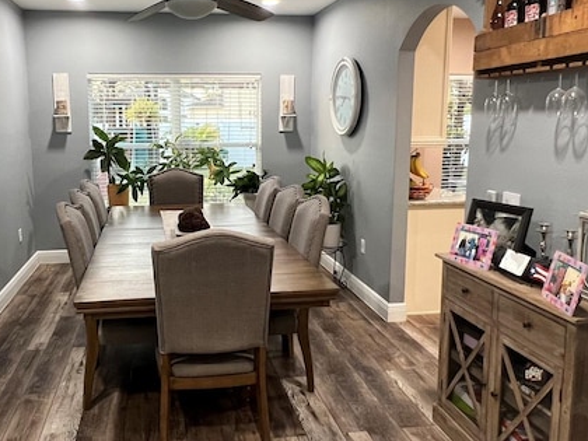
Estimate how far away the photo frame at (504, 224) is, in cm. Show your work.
Edge pixels: (465, 218), (528, 230)
True span ≈ 29.5 cm
Apparent span = √((528 − 465)² + (230 − 218)²) = 64 px
Focal length ≈ 520 px
Distance = focal length × true span ÷ apparent span = 520 × 29.5 ÷ 64 = 239.7 cm
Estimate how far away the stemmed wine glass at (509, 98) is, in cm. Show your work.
Edge pixels: (508, 78), (508, 118)
True span ≈ 20.3 cm
Apparent span = 118 − 78 = 40 px
Distance = focal length × true span ÷ apparent span = 520 × 20.3 ÷ 40 = 263.9 cm
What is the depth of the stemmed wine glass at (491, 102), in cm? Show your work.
Edge pixels: (495, 79), (491, 120)
True span ≈ 21.5 cm
Apparent span = √((495 − 491)² + (120 − 79)²) = 41 px
Distance = focal length × true span ÷ apparent span = 520 × 21.5 ÷ 41 = 272.7 cm
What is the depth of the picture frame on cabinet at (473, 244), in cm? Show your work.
Edge pixels: (452, 240), (494, 251)
True span ≈ 19.9 cm
Apparent span = √((494 − 452)² + (251 − 240)²) = 43 px
Distance = focal length × true span ÷ apparent span = 520 × 19.9 ÷ 43 = 240.7 cm
